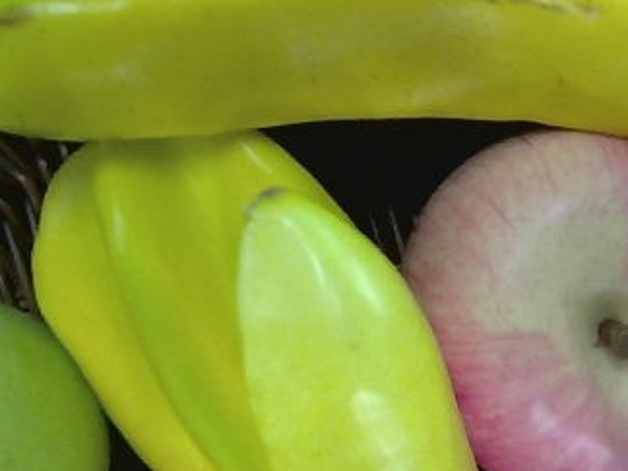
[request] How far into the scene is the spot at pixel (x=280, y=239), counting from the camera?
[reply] 15.8 centimeters
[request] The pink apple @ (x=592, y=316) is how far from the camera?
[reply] 17.6 centimeters
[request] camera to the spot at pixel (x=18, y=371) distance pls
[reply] 19.0 centimeters
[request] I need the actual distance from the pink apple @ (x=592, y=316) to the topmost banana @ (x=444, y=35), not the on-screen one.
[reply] 6.3 centimeters
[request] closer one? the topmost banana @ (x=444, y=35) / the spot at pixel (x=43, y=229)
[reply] The topmost banana @ (x=444, y=35)
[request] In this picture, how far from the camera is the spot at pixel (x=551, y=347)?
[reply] 17.5 centimeters
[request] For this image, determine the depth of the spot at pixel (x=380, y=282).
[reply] 16.0 centimeters
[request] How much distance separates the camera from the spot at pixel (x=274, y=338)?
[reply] 15.8 centimeters
